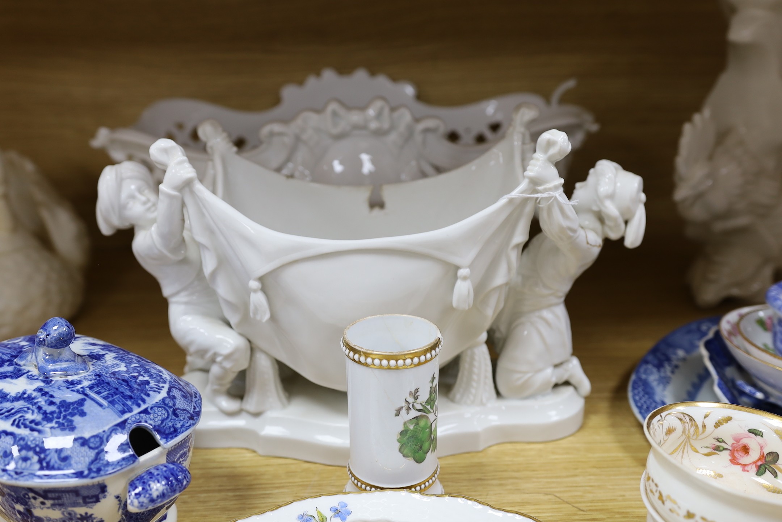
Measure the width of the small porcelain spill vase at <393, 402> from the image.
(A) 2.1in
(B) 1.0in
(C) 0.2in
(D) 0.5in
(A) 2.1in
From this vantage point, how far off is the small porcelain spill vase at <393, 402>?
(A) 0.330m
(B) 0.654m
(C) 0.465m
(B) 0.654m
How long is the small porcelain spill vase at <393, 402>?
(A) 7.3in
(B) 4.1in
(B) 4.1in
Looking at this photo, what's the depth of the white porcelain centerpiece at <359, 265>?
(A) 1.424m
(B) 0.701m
(B) 0.701m
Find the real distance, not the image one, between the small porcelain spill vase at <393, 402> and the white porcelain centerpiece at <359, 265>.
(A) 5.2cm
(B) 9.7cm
(B) 9.7cm
